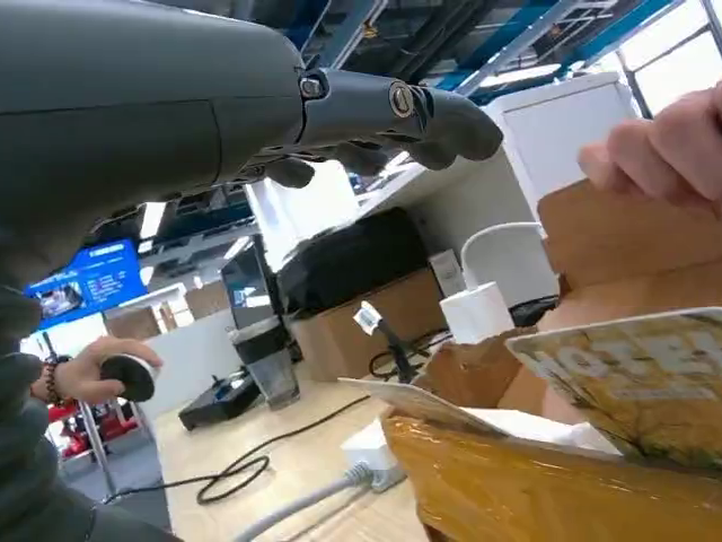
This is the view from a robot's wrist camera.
The distance between the lens and point column 405, row 315 is 79cm.
With point column 590, row 259 set to zero depth, point column 325, row 253 sits at 49cm.
The distance from the camera to the white plug near column 478, row 311 is 39cm.
The direct distance between the white plug near column 478, row 311 and point column 590, row 259 works out to 13cm.
The distance from the camera to point column 642, row 238 is 24cm.
The actual distance between point column 405, row 315 and point column 325, row 253 is close to 17cm.
